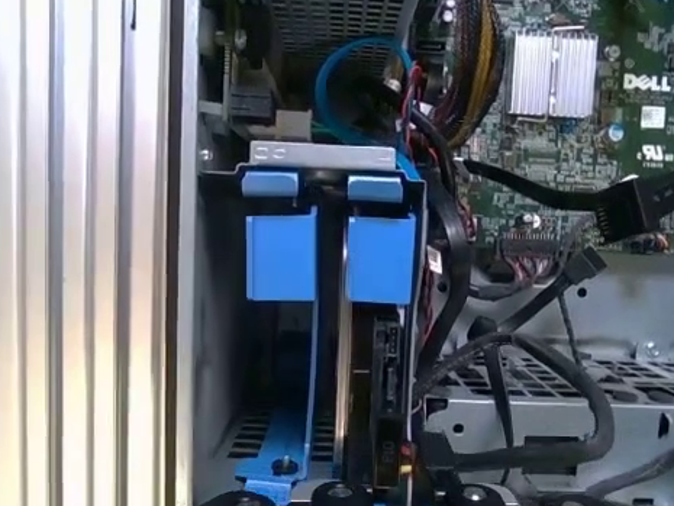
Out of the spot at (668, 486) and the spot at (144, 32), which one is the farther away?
The spot at (144, 32)
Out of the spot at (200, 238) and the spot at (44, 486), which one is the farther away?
The spot at (44, 486)
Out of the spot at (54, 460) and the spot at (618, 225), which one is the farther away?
The spot at (54, 460)
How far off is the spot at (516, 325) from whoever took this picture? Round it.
0.31 metres
